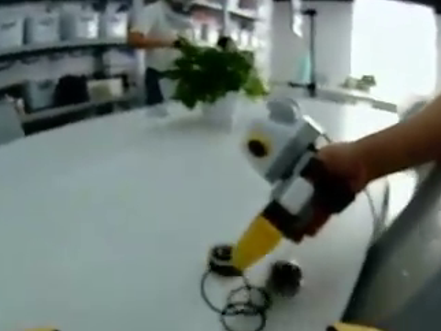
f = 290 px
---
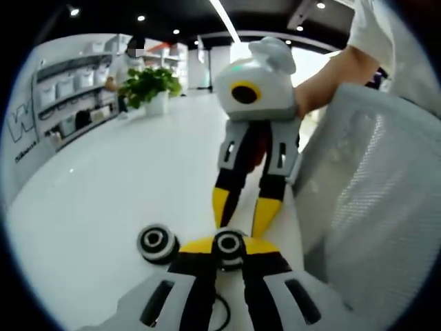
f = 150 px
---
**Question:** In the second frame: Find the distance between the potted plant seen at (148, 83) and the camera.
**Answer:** Maybe 57.3 cm.

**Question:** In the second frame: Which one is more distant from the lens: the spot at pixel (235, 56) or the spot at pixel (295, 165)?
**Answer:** The spot at pixel (235, 56) is farther.

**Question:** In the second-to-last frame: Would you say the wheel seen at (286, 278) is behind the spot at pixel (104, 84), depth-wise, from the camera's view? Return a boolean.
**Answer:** False

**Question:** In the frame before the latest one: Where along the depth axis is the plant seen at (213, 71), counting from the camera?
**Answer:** Approximately 94.7 cm.

